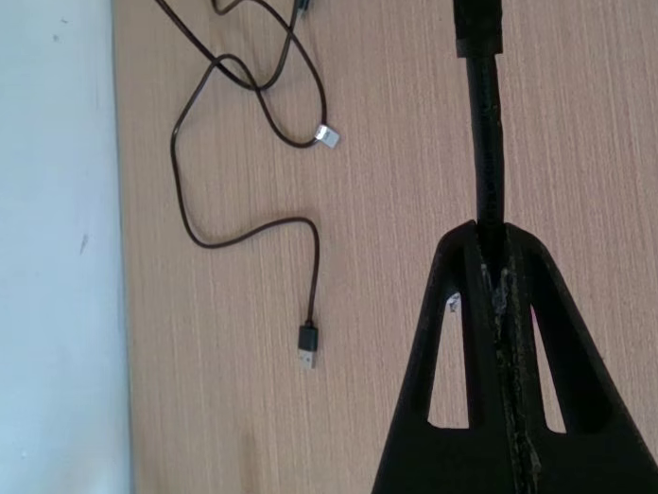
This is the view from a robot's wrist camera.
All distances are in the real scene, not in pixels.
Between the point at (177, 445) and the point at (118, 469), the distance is 5.8 cm.
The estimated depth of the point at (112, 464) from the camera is 51.1 cm.
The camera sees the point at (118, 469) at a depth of 51.4 cm.
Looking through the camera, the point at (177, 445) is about 49.4 cm away.
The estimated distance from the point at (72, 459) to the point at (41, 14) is 34.1 cm.
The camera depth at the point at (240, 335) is 46.5 cm.
